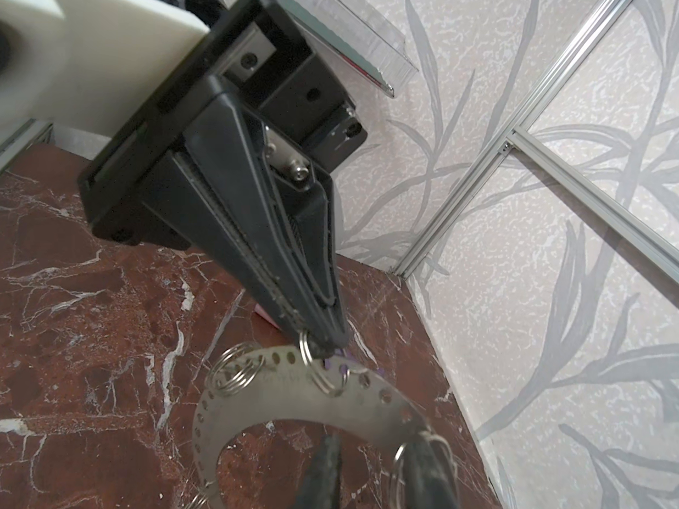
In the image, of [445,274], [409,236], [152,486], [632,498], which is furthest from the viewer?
[409,236]

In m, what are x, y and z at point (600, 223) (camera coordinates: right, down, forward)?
(0.420, -0.047, 0.563)

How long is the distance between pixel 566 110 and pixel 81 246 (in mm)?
808

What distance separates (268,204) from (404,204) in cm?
74.0

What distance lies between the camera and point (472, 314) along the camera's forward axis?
73.3 centimetres

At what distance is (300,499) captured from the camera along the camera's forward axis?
0.073 m

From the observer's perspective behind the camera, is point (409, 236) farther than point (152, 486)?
Yes

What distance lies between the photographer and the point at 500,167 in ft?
2.514

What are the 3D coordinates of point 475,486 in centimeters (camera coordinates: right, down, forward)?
(20.1, 31.8, 54.3)

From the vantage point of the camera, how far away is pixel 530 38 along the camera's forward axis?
653 mm

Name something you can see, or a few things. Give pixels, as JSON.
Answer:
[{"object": "keyring", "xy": [289, 391]}]

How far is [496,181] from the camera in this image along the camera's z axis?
0.765 m

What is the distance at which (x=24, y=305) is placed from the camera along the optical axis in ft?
1.301

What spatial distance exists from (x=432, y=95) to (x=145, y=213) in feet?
2.166

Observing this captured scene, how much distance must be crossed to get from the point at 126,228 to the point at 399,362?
0.568 m

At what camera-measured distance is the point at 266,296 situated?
0.387ft

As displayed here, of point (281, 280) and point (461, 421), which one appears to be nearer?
point (281, 280)

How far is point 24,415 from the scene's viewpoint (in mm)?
334
